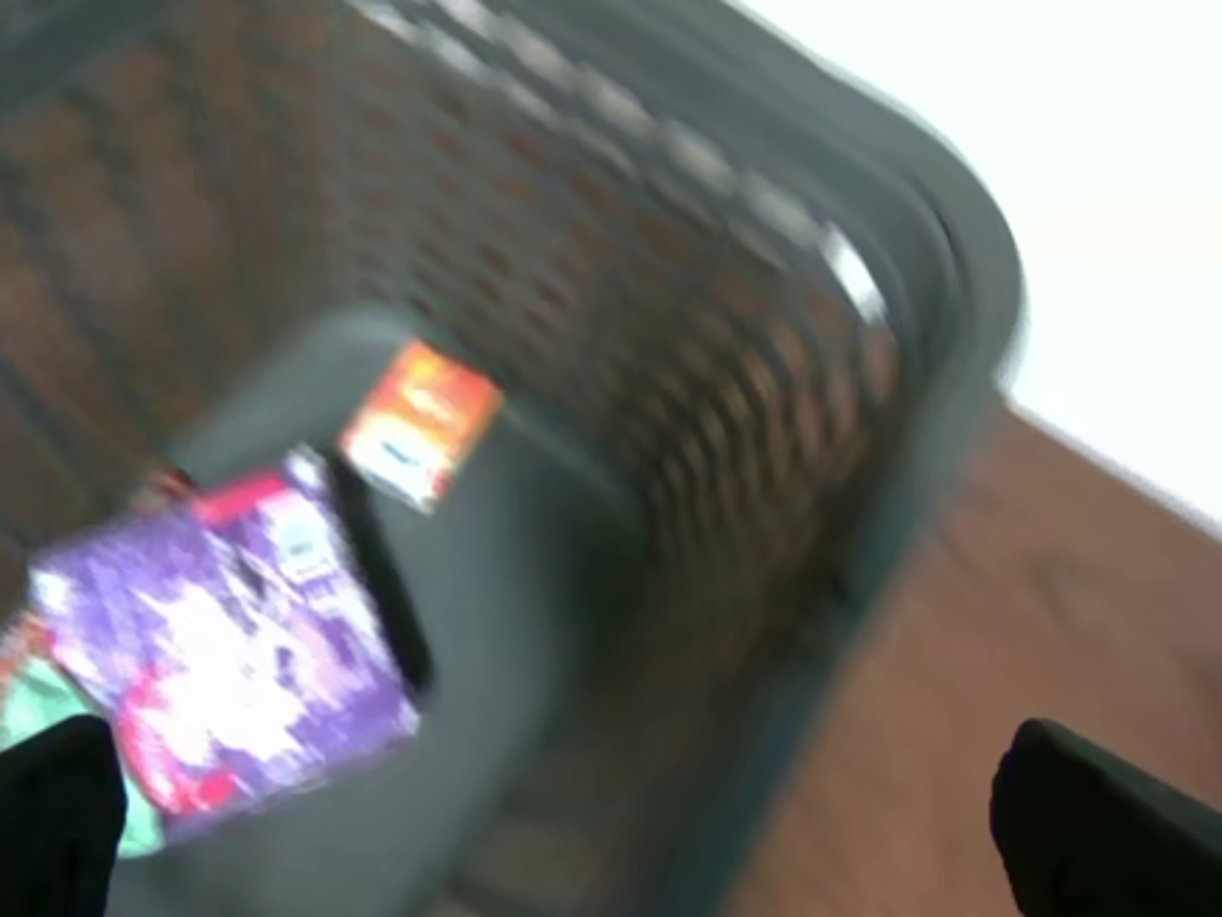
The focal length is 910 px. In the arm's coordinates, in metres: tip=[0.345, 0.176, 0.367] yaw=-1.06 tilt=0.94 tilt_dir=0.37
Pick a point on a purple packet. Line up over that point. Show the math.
Purple packet: at (228, 646)
Spot straight below the gripper: (400, 876)
Offset right in the picture: about -0.079 m
Offset up in the picture: about 0.081 m
Picture right, in the arm's axes = (cos(yaw), sin(yaw)) = (cos(-1.06), sin(-1.06)) = (0.489, -0.872)
Picture up, in the arm's axes = (-sin(yaw), cos(yaw)) = (0.872, 0.489)
Move = offset right * picture right + offset up * picture up = -0.079 * (0.489, -0.872) + 0.081 * (0.872, 0.489) = (0.032, 0.108) m
Target = tip + move = (0.345, 0.176) + (0.032, 0.108) = (0.377, 0.284) m
Distance to move = sqrt(0.032^2 + 0.108^2) = 0.113 m
Lined up already (within 0.02 m)? 0.113 >= 0.02, so no
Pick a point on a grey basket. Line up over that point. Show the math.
Grey basket: at (915, 253)
Spot straight below the gripper: (400, 876)
Offset right in the picture: about 0.134 m
Offset up in the picture: about 0.175 m
Picture right, in the arm's axes = (cos(yaw), sin(yaw)) = (cos(-1.06), sin(-1.06)) = (0.489, -0.872)
Picture up, in the arm's axes = (-sin(yaw), cos(yaw)) = (0.872, 0.489)
Move = offset right * picture right + offset up * picture up = 0.134 * (0.489, -0.872) + 0.175 * (0.872, 0.489) = (0.218, -0.031) m
Target = tip + move = (0.345, 0.176) + (0.218, -0.031) = (0.563, 0.145) m
Distance to move = sqrt(0.218^2 + (-0.031)^2) = 0.220 m
Lined up already (within 0.02 m)? 0.220 >= 0.02, so no
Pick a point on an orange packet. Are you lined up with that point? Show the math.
Orange packet: at (416, 427)
Spot straight below the gripper: (400, 876)
Offset right in the picture: about -0.012 m
Offset up in the picture: about 0.211 m
Picture right, in the arm's axes = (cos(yaw), sin(yaw)) = (cos(-1.06), sin(-1.06)) = (0.489, -0.872)
Picture up, in the arm's axes = (-sin(yaw), cos(yaw)) = (0.872, 0.489)
Move = offset right * picture right + offset up * picture up = -0.012 * (0.489, -0.872) + 0.211 * (0.872, 0.489) = (0.178, 0.114) m
Target = tip + move = (0.345, 0.176) + (0.178, 0.114) = (0.523, 0.290) m
Distance to move = sqrt(0.178^2 + 0.114^2) = 0.211 m
Lined up (within 0.02 m)? 0.211 >= 0.02, so no
